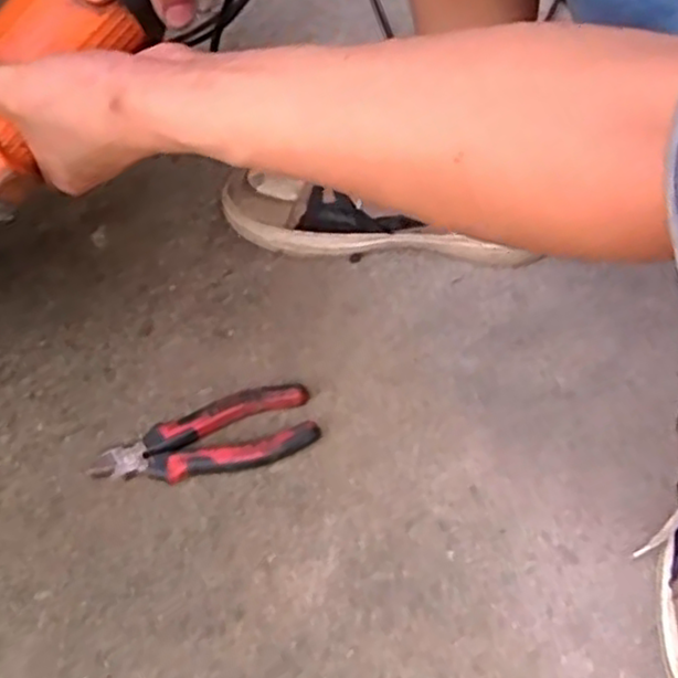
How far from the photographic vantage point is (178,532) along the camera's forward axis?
515 mm

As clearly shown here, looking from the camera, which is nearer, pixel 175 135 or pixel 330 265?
pixel 175 135

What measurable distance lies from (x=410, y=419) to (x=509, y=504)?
0.307 feet

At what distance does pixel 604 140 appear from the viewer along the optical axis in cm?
24.8

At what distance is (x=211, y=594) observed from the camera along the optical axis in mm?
491

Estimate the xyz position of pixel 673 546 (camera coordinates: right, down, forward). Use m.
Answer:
(0.204, 0.127, 0.460)

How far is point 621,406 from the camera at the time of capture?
557 mm

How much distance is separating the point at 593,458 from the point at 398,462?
13.8 cm

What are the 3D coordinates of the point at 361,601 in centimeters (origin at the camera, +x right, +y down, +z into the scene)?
(1.5, 17.0, 48.5)

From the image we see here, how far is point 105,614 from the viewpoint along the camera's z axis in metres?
0.485

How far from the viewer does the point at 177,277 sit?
634mm

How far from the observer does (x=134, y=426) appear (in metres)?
0.558

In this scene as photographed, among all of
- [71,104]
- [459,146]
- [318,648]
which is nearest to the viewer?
[459,146]

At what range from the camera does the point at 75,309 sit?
0.621 metres

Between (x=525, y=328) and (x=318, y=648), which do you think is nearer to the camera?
(x=318, y=648)

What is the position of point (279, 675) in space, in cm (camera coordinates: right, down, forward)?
(-3.7, 20.9, 46.4)

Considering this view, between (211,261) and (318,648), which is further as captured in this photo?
(211,261)

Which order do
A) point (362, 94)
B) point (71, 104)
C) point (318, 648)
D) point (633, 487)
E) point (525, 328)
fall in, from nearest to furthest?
point (362, 94) < point (71, 104) < point (318, 648) < point (633, 487) < point (525, 328)

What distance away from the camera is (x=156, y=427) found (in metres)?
0.539

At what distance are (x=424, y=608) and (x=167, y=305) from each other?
313 millimetres

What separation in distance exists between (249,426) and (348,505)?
96 millimetres

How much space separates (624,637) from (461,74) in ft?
1.200

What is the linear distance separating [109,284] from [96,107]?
309 mm
